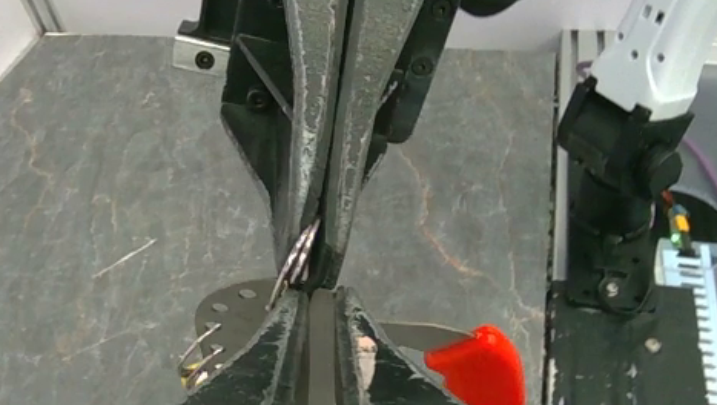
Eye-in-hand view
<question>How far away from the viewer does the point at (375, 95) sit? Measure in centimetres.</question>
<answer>14.9 cm</answer>
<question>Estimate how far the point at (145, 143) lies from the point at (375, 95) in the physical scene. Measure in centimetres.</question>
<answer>64.5 cm</answer>
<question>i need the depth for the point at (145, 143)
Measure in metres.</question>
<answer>0.744 m</answer>
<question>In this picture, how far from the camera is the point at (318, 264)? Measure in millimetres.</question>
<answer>141 mm</answer>
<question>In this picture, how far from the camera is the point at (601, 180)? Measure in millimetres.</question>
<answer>528 mm</answer>
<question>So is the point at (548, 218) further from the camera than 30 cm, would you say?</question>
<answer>yes</answer>
